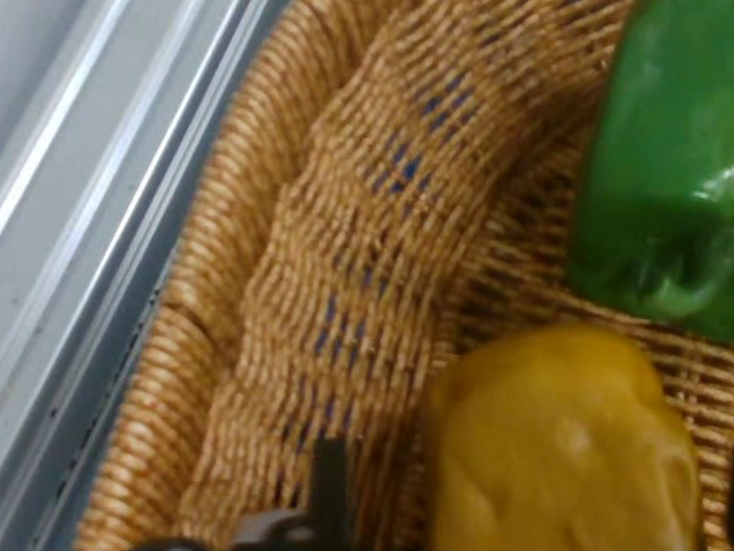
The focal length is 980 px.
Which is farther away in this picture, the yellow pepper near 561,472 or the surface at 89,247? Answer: the surface at 89,247
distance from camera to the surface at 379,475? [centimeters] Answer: about 23.2 centimeters
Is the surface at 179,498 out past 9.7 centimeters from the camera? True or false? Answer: true
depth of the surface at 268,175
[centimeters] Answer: about 20.6 centimeters
